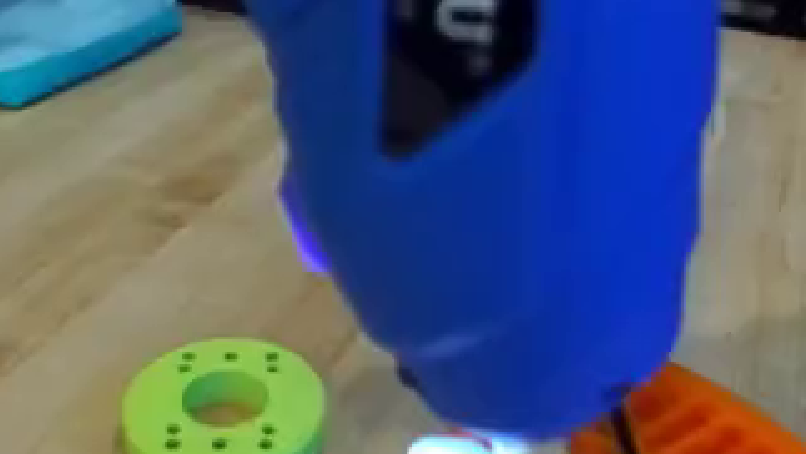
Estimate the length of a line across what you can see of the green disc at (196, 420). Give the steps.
True size ≈ 8.5 cm
Edge pixels: (123, 420), (323, 420)
Size in pixels = 323 − 123 = 200 px
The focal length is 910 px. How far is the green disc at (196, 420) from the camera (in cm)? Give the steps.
Distance from the camera = focal length × true size / size in pixels = 910 × 8.5 / 200 = 38.7 cm
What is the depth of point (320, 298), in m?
0.495
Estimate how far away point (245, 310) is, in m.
0.482
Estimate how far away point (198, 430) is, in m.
0.380
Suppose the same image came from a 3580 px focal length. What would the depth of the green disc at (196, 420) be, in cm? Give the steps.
Distance from the camera = focal length × true size / size in pixels = 3580 × 8.5 / 200 = 152.2 cm
